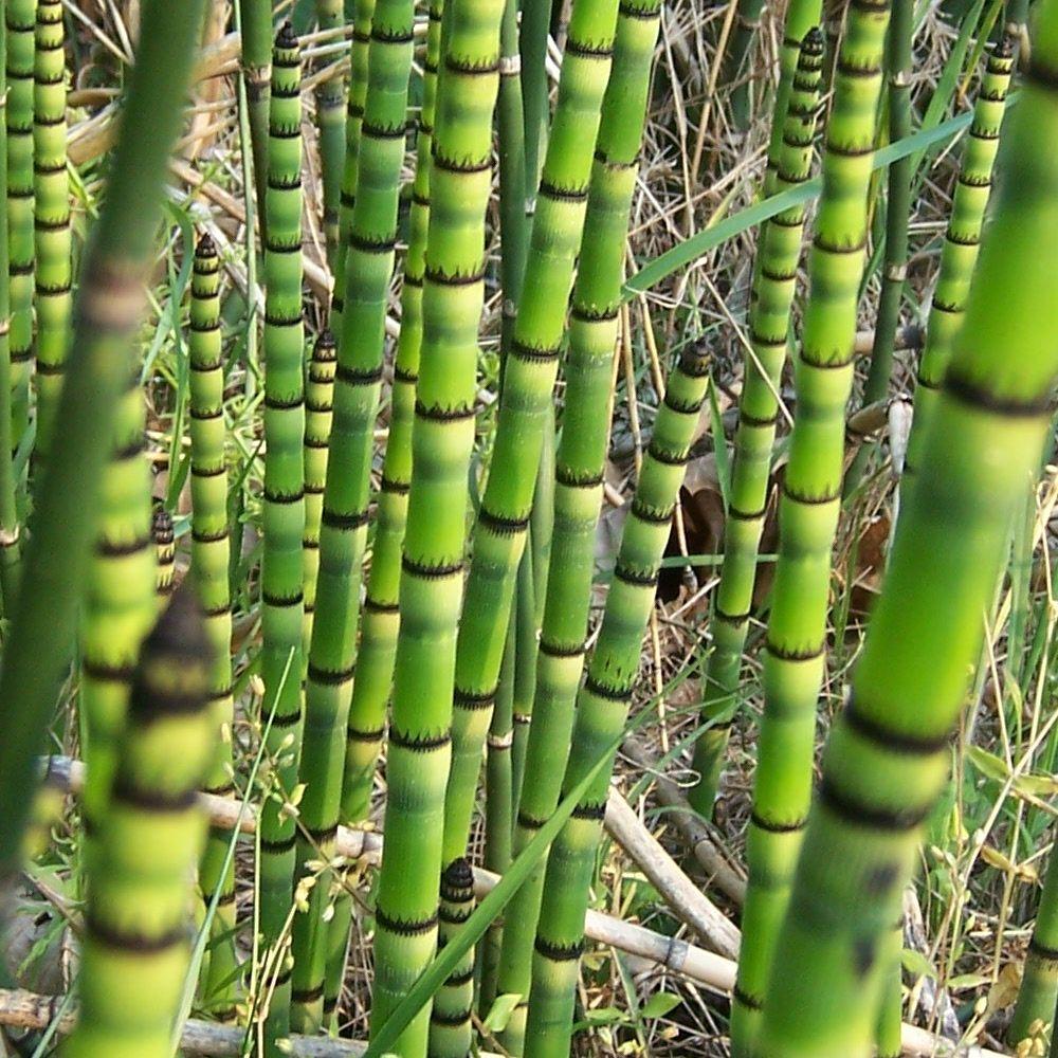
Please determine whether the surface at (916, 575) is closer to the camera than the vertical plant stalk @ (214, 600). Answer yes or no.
yes
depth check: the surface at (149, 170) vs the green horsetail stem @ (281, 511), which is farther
the green horsetail stem @ (281, 511)
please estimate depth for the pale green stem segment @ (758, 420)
roughly 85.2 cm
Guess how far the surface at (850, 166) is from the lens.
roughly 61.1 cm
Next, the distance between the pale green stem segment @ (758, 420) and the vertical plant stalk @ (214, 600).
roughly 21.0 cm
